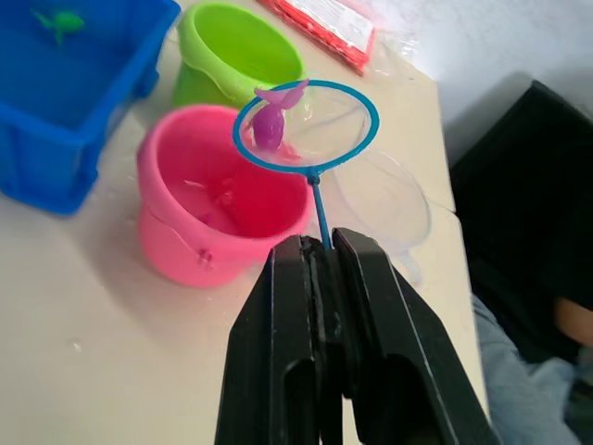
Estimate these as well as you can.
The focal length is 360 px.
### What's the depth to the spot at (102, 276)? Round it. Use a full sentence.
Measured from the camera, the spot at (102, 276) is 0.24 meters away.

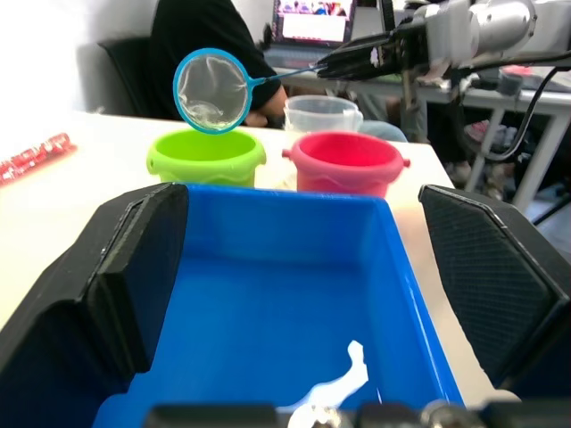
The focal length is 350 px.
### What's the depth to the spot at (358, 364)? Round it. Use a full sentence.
Measured from the camera, the spot at (358, 364) is 0.23 meters away.

